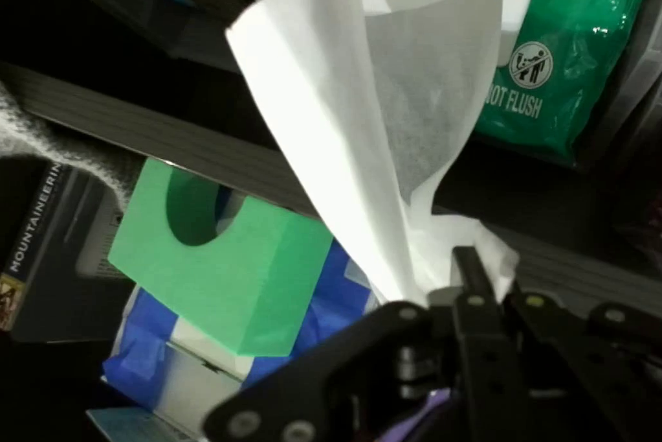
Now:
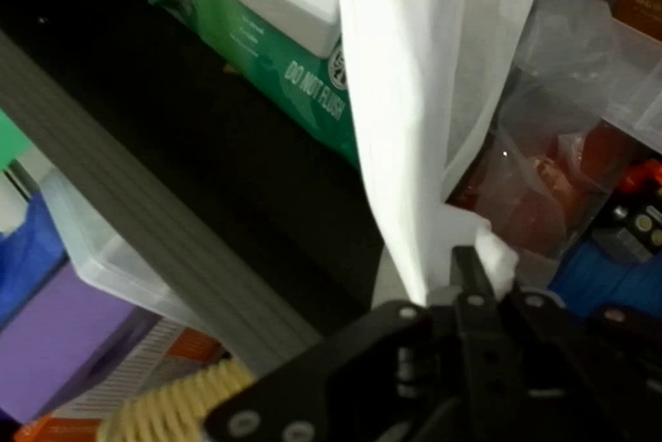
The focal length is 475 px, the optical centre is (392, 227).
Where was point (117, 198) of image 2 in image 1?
hidden
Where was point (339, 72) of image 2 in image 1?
[526, 72]
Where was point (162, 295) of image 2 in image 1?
hidden
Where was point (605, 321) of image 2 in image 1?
on the gripper
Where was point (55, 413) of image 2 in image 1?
out of view
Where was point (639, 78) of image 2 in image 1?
out of view
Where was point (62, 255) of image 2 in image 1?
hidden
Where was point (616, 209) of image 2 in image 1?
out of view
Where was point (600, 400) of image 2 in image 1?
on the gripper
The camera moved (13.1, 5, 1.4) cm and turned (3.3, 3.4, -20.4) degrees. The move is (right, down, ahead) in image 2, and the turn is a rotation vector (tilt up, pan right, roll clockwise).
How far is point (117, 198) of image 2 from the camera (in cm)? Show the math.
Match in image 1: hidden, so can't triangulate
Depth by eye ≈ 18.8 cm
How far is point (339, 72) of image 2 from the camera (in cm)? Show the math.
Match in image 1: (526, 72)
Lens distortion: small
Corrected for the turn = (526, 72) rotated by (-3.3, -3.4, 20.4) degrees = (534, 153)
Shift in x = 534 − 339 = 195 px
Pixels from centre = 534 − 392 = 142 px
Depth = (focal length × move right − pixels from centre × move ahead) / shift = (475 × 13.1 − 142 × 1.4) / 195 = (6222.5 − 198.8) / 195 = 6023.7 / 195 = 30.9 cm
